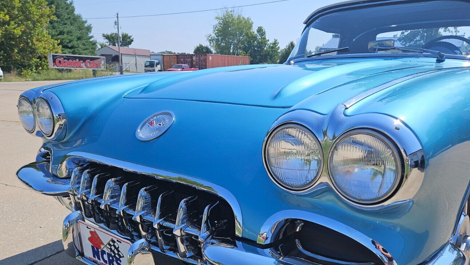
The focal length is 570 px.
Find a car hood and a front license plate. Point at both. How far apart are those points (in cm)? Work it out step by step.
Car hood: pixel (281, 81), depth ~ 225.7 cm
Front license plate: pixel (104, 248), depth ~ 222.3 cm
Offset in the image plane ~ 95.5 cm
Depth offset = 225.7 - 222.3 = 3.4 cm
Straight-line distance = sqrt(offset in the image plane**2 + depth offset**2) = sqrt(95.5**2 + 3.4**2) = 95.6 cm
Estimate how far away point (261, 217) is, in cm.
184.9
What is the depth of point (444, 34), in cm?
286.8
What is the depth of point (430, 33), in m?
2.90
